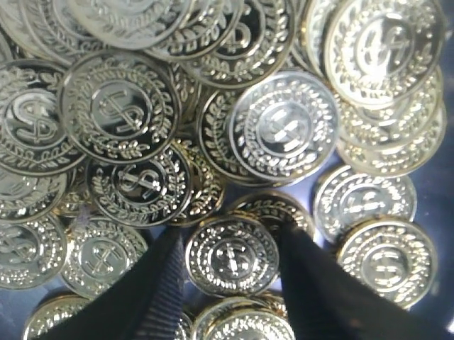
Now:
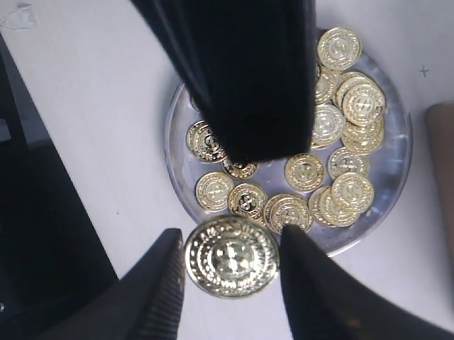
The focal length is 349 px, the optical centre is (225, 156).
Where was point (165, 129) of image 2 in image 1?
out of view
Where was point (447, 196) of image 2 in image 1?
out of view
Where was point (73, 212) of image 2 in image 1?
out of view
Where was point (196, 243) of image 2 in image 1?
moved
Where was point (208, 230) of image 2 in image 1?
moved
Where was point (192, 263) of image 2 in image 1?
moved
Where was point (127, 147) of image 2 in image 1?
out of view
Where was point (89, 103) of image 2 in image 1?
out of view
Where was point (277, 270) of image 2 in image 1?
moved
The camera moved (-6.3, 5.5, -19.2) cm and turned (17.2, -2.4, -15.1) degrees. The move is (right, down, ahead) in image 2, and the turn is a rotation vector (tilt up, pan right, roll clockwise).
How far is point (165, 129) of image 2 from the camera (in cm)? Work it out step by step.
In image 1: out of view, so can't triangulate
Depth: about 30.4 cm
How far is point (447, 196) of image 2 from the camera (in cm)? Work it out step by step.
In image 1: out of view, so can't triangulate
Depth: about 27.5 cm
